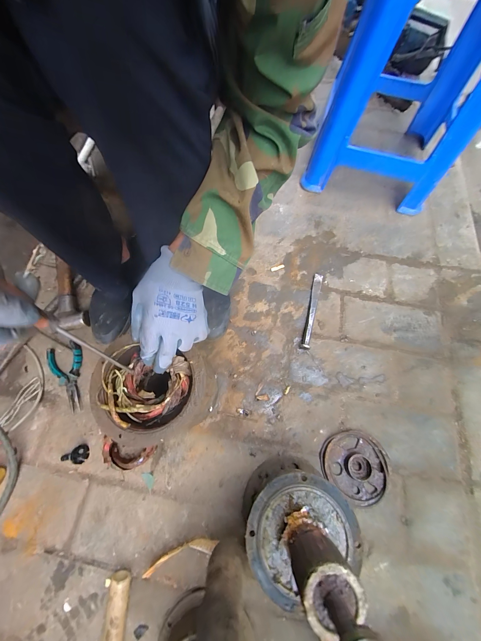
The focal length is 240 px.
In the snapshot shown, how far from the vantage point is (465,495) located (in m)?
0.47

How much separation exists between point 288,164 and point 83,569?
2.453 feet

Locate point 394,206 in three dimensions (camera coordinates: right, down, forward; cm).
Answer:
(46.2, -34.3, 73.3)

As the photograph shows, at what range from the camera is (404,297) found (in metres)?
0.62

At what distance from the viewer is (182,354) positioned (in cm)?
37.3

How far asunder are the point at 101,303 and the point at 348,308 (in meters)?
0.58

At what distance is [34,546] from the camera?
0.45 meters

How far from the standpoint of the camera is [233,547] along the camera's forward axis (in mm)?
367

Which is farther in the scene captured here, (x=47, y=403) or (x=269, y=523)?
(x=47, y=403)

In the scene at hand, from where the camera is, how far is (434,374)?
547 millimetres

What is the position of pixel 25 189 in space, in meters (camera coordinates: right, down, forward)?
(-0.219, -0.134, 0.250)

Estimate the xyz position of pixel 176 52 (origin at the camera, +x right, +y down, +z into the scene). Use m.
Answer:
(-0.049, -0.207, 0.189)

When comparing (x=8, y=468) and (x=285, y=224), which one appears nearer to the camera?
(x=8, y=468)

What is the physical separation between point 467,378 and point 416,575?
0.38 meters

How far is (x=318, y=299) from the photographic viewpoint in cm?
61.4

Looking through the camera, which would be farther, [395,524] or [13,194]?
[395,524]

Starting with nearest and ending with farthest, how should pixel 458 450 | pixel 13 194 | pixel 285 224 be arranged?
pixel 13 194
pixel 458 450
pixel 285 224

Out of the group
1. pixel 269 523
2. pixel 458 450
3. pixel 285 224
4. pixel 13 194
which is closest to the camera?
pixel 13 194

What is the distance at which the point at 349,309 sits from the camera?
1.981 ft

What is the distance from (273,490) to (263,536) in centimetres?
5.7

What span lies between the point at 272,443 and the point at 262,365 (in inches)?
6.31

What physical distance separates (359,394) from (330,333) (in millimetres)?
147

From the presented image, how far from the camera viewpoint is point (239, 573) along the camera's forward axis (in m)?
0.34
